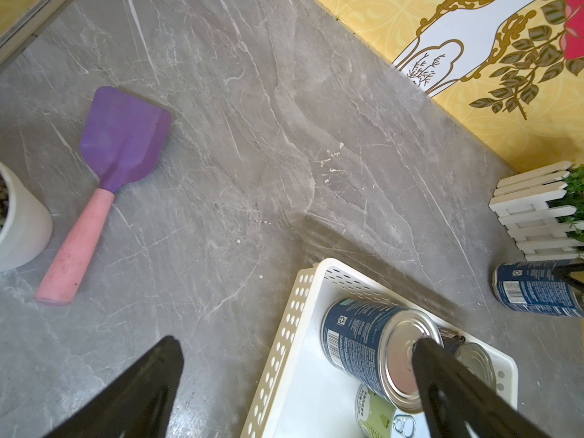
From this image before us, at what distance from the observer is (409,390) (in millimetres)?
234

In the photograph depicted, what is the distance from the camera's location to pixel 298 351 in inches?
8.98

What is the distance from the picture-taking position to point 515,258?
53.6 cm

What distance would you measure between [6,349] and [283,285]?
256 millimetres

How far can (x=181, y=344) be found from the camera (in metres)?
0.27

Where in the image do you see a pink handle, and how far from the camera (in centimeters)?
(80, 245), 22.3 centimeters

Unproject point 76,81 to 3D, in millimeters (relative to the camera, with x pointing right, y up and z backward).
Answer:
(-235, 141, -264)

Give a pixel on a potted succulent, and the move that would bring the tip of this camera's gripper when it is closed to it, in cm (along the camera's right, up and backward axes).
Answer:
(16, 227), offset (-18.7, 4.3, -7.0)

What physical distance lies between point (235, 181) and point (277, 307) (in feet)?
0.52

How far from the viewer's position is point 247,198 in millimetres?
318

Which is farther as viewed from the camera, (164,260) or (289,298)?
(289,298)

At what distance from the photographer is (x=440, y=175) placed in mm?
483

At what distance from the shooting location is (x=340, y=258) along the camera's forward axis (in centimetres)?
35.9

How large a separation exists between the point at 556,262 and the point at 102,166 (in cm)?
67.5

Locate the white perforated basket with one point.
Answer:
[282,341]

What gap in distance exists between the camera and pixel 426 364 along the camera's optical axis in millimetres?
87

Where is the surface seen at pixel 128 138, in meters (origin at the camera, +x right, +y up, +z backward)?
(-0.178, 0.083, -0.265)

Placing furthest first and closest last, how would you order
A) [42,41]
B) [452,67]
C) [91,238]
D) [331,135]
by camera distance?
[452,67], [331,135], [42,41], [91,238]

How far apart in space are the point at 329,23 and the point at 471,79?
0.31 metres

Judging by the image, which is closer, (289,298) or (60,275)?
(60,275)
